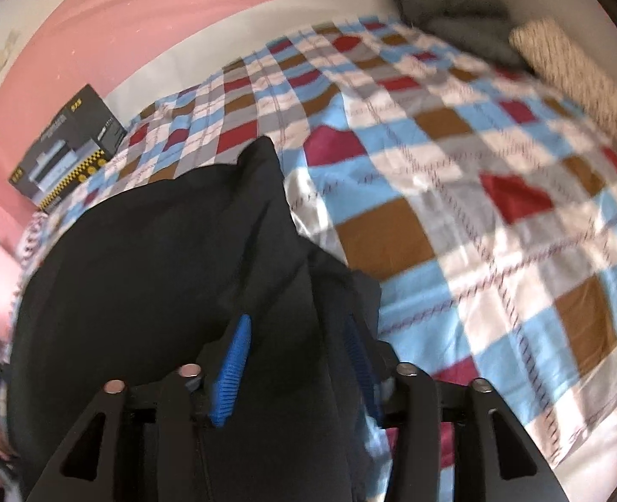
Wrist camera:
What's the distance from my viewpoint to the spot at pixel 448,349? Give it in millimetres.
About 149 millimetres.
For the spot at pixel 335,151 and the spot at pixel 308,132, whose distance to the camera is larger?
My answer is the spot at pixel 308,132.
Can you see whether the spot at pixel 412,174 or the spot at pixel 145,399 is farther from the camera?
The spot at pixel 412,174.
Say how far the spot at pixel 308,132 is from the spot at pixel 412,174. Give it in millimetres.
Best guess: 165 millimetres.
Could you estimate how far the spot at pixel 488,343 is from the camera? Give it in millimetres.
Around 141 millimetres.
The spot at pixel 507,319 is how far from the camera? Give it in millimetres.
Estimated at 144 millimetres.
